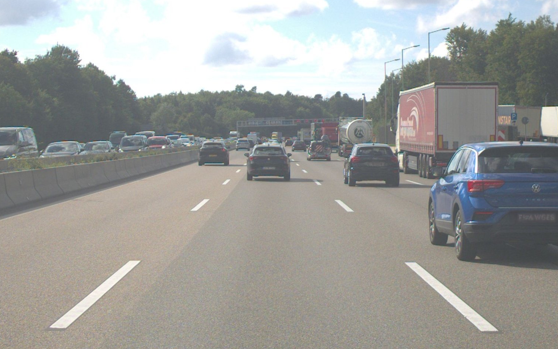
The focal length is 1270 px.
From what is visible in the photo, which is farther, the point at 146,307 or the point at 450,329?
the point at 146,307

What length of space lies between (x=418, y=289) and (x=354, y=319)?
2.24 m

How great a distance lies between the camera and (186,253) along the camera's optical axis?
57.2ft

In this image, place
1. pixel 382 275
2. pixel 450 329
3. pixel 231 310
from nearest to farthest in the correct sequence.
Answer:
1. pixel 450 329
2. pixel 231 310
3. pixel 382 275

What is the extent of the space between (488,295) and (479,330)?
2.56 meters

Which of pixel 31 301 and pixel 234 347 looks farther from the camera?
pixel 31 301

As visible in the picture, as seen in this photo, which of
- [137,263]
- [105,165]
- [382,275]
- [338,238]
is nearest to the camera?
[382,275]

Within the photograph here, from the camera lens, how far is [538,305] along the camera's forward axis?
12034 mm

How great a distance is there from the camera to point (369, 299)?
12552 millimetres

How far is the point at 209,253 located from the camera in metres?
17.6

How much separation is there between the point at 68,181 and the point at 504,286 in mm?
24389

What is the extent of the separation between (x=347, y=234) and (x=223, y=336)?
11.1 metres

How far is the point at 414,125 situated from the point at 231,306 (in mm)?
52143

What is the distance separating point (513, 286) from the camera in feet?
44.7

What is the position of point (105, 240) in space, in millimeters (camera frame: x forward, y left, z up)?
(19956, 2724, -1020)

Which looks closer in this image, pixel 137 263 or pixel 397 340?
pixel 397 340

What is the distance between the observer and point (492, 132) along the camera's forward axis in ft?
163

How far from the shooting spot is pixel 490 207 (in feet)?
48.8

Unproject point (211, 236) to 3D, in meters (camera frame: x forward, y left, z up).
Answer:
(20.57, 1.10, -0.99)

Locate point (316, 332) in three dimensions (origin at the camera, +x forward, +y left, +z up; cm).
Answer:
(1031, -30, -128)

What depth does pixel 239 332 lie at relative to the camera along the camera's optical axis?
10322 millimetres

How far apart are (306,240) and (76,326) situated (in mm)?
9375

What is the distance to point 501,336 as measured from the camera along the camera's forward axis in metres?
10.1
